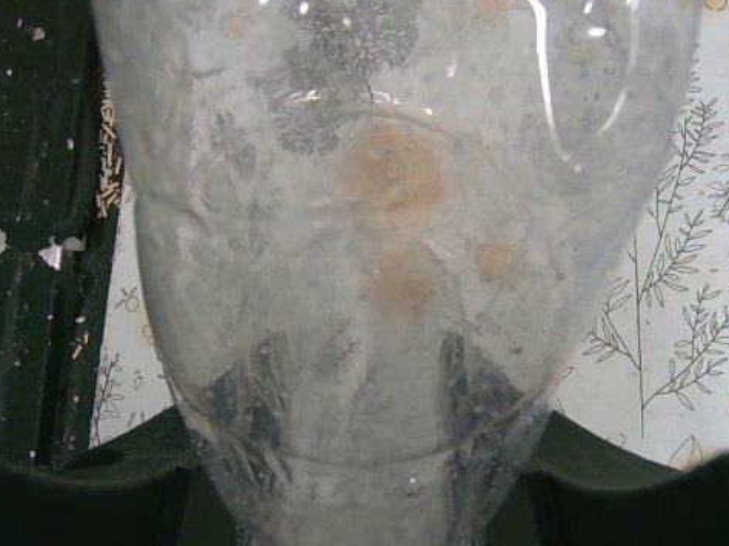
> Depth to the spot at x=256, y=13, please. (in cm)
Roughly 24.7 cm.
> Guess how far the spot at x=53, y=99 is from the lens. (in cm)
Roughly 25.5 cm.
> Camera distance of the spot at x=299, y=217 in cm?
Roughly 23.4 cm.
